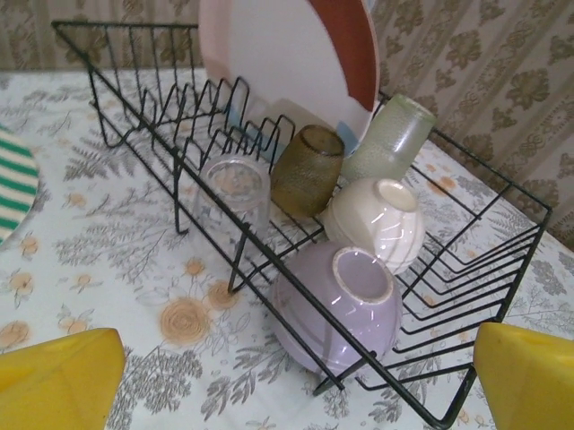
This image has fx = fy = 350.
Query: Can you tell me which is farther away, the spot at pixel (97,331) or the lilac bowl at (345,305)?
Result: The farther one is the lilac bowl at (345,305).
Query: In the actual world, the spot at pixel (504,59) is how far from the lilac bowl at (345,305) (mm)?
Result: 622 mm
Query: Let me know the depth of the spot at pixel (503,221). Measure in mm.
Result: The depth is 581 mm.
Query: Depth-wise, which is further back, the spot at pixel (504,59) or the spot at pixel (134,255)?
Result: The more distant is the spot at pixel (504,59).
